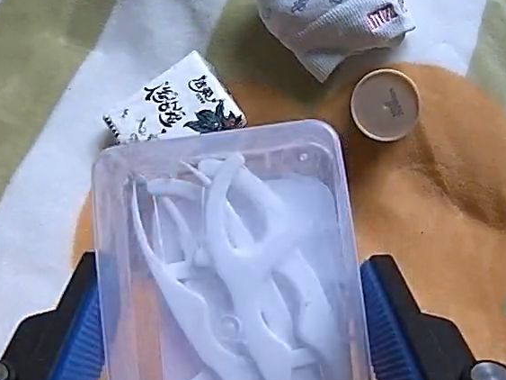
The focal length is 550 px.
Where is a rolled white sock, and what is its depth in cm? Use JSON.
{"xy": [329, 14], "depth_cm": 26.6}
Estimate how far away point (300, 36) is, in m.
0.272
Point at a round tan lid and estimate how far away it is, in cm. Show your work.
Location: (385, 104)
Opposite edges: (385, 68), (385, 142)
Apparent size = 142 - 68 = 74 px
Real size ≈ 3.5 cm
Depth = focal length × real size / apparent size = 550 × 3.5 / 74 = 26.0 cm
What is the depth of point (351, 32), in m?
0.268
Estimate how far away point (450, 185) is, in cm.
28.0
